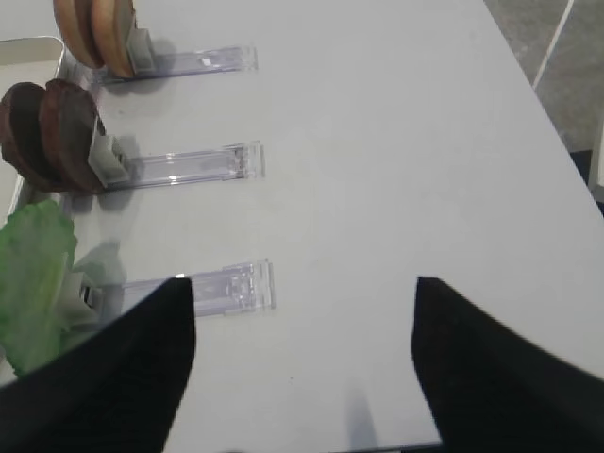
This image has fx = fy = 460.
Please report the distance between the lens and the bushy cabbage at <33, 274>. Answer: 10.9 in.
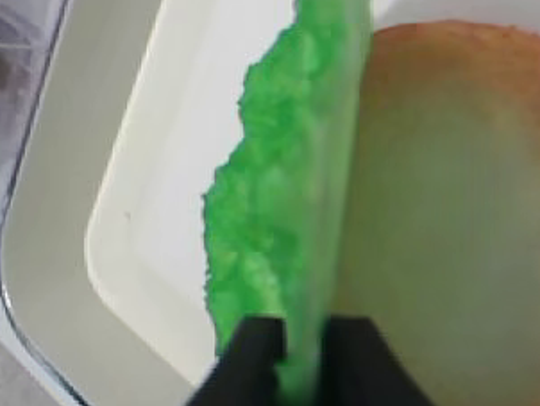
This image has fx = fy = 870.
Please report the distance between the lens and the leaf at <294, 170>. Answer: 4.5 in.
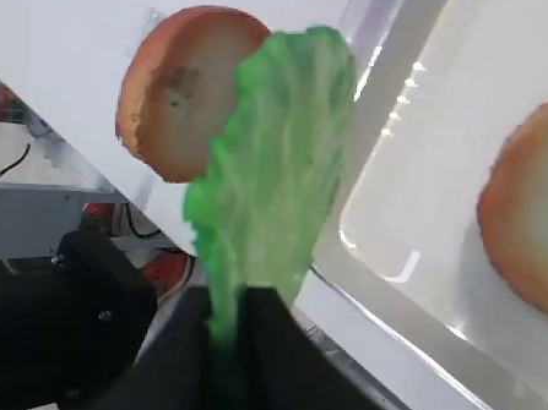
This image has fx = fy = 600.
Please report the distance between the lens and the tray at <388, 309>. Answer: 11.2 in.
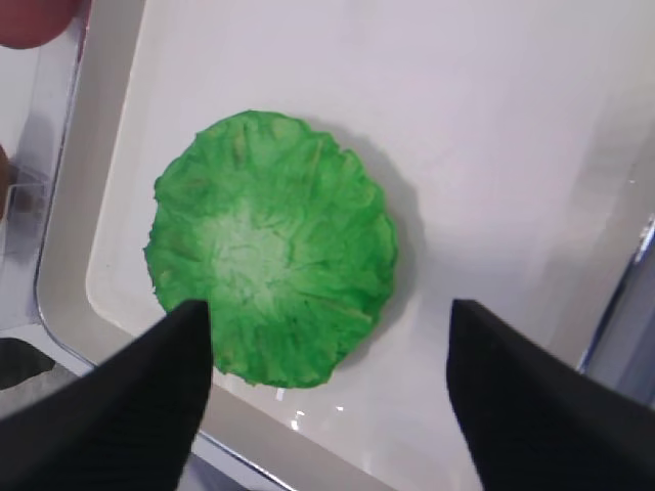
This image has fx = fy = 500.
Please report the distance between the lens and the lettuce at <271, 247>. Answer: 8.0 in.
